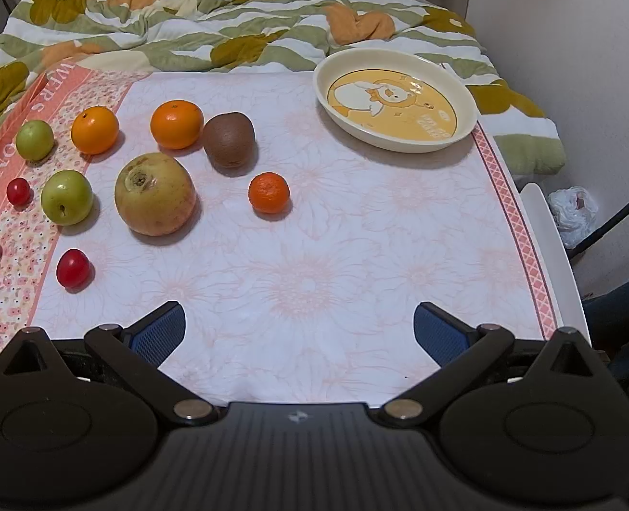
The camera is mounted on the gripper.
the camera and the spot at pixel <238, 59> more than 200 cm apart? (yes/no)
No

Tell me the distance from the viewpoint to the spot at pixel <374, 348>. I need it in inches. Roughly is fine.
10 in

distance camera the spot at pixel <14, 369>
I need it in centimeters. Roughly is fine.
6 cm

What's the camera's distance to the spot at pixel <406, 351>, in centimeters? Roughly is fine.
26 cm

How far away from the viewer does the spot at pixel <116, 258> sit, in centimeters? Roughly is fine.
29 cm

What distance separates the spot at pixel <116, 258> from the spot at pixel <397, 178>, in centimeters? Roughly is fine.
28 cm

